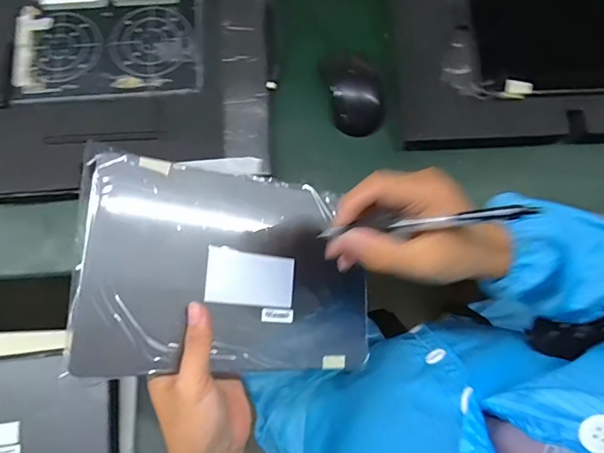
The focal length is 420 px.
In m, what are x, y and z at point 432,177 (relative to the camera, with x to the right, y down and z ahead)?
(0.094, -0.035, 0.304)

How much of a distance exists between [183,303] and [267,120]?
23.7 centimetres

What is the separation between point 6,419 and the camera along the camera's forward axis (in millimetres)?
493

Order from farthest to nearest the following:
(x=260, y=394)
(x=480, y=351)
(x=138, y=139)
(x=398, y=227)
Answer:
(x=260, y=394), (x=138, y=139), (x=480, y=351), (x=398, y=227)

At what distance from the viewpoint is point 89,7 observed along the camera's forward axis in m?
0.49

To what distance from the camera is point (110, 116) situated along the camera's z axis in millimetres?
465

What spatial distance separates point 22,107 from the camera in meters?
0.46

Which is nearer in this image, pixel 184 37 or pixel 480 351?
pixel 480 351

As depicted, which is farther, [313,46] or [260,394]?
[260,394]

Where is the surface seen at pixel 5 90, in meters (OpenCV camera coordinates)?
(-0.328, -0.151, 0.468)

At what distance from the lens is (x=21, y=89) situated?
46.9 cm

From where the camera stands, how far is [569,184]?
541 millimetres

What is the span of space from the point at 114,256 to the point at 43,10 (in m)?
0.36

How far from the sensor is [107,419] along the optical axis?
500 mm

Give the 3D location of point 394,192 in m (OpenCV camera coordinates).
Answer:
(0.064, -0.023, 0.292)

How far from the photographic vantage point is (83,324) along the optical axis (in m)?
0.30

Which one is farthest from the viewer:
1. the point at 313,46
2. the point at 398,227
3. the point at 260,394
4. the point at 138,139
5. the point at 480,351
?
the point at 260,394

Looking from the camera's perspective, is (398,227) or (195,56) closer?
(398,227)

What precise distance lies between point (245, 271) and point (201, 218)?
153 mm

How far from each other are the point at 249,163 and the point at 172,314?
19.0 cm

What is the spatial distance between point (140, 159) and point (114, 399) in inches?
13.21

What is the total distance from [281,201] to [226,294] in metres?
0.15

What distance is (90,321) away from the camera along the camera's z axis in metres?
0.30
